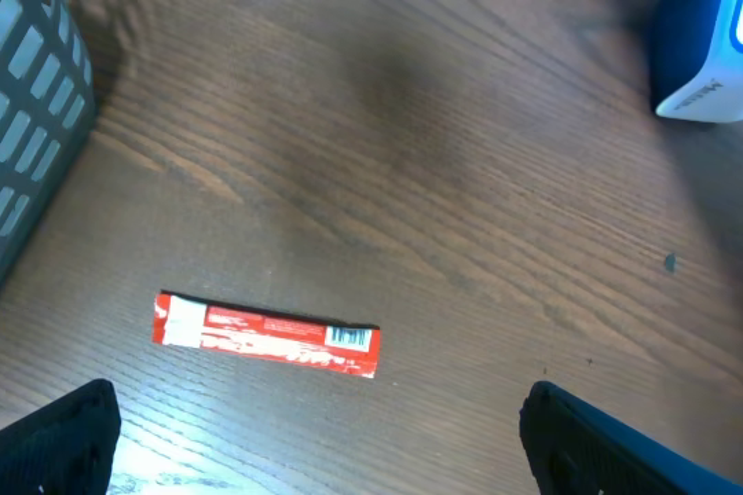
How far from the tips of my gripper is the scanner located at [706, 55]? about 40.2 centimetres
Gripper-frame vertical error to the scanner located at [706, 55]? 5.7 centimetres up
